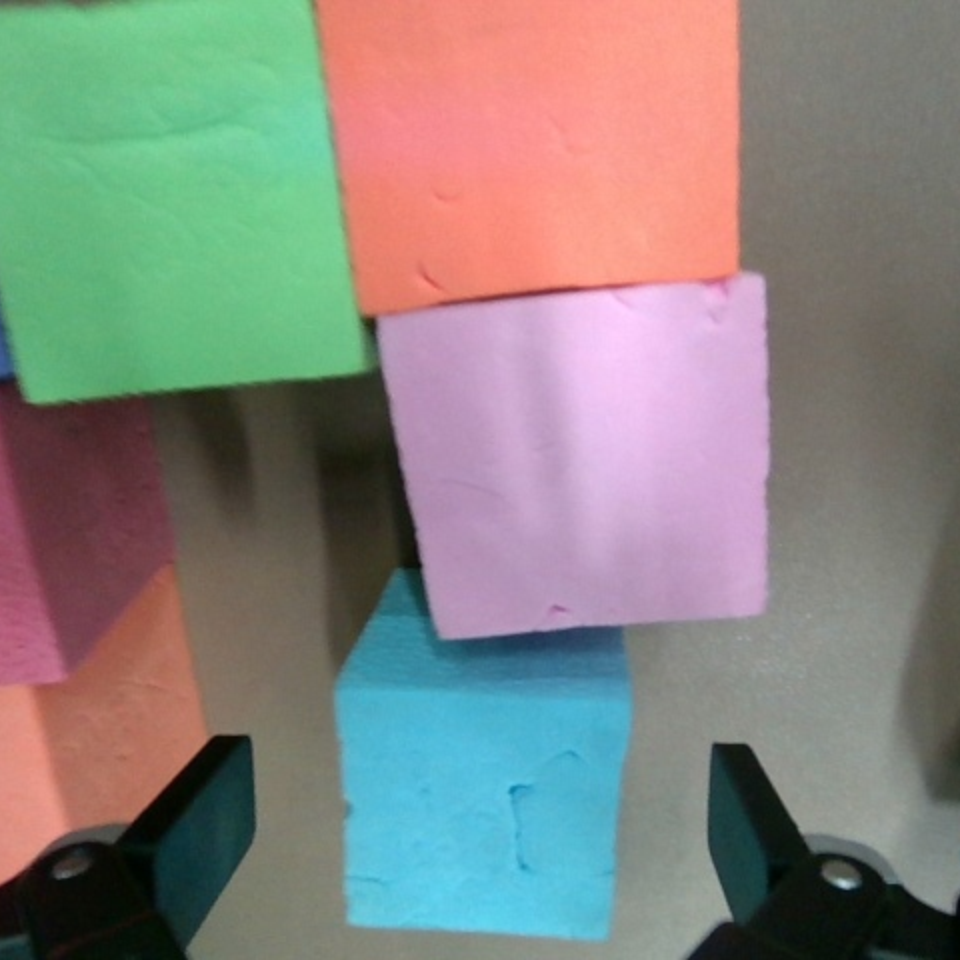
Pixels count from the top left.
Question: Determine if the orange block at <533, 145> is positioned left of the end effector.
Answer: nope

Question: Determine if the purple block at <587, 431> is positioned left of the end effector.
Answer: nope

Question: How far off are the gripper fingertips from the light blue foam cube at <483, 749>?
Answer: about 23 millimeters

